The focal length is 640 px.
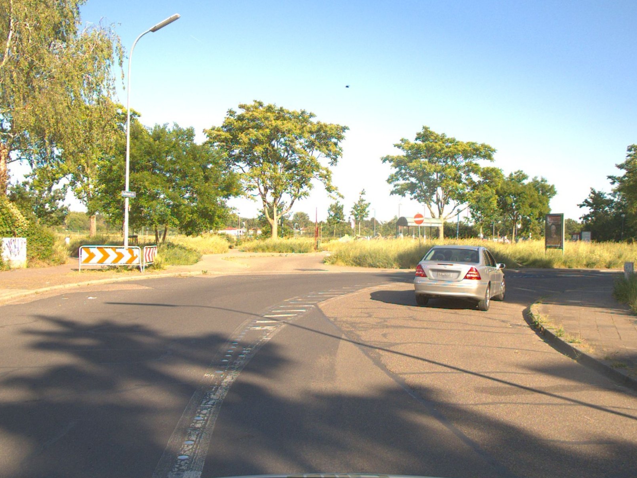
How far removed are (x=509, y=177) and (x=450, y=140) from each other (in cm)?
979

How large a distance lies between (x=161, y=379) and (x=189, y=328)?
3.68 metres

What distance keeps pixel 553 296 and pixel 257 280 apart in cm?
907

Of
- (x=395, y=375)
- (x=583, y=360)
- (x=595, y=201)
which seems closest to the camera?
(x=395, y=375)

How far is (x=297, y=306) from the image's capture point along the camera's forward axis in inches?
558

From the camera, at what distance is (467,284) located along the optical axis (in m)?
14.0

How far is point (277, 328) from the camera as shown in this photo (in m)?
10.7

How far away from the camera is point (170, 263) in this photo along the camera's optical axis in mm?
28622

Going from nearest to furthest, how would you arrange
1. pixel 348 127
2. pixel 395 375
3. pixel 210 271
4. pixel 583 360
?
pixel 395 375 → pixel 583 360 → pixel 210 271 → pixel 348 127

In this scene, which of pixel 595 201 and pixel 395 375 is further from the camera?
pixel 595 201

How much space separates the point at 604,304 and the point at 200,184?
1973 centimetres

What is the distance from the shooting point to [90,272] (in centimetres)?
2231

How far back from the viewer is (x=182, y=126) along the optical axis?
3306 centimetres

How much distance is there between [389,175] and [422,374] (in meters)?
59.1

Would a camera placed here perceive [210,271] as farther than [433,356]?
Yes

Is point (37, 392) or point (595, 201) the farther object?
point (595, 201)

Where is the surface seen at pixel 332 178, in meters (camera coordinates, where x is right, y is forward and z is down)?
(1.18, 54.04, -4.88)

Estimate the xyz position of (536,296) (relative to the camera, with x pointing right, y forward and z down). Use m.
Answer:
(6.34, 18.81, 1.59)

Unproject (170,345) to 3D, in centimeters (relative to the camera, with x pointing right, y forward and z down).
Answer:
(-206, 893, 141)

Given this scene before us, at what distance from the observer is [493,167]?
63202 mm

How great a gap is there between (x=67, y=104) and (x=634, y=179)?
171 feet

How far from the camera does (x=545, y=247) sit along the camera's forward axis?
38.2 m

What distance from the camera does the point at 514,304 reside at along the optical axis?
16.4m
